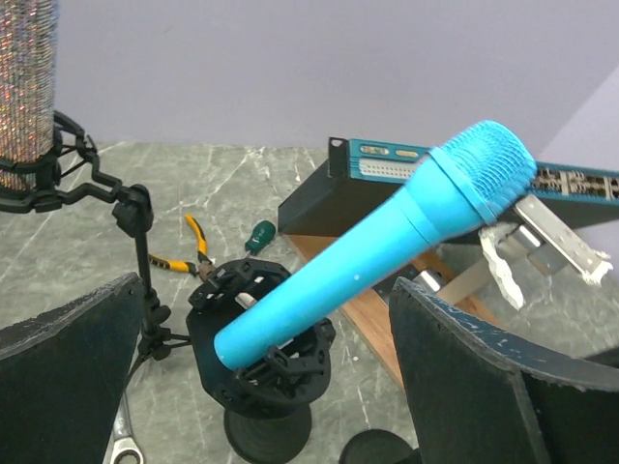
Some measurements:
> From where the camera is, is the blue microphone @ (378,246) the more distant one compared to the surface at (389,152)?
no
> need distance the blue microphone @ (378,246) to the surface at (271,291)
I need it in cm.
It's about 8.6 cm.
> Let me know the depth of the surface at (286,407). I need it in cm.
Around 25.8 cm.
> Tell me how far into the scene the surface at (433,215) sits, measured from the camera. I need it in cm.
I'd say 21.9 cm.
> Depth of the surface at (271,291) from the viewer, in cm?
It's 28.1 cm away.
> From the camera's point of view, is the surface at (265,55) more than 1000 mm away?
no
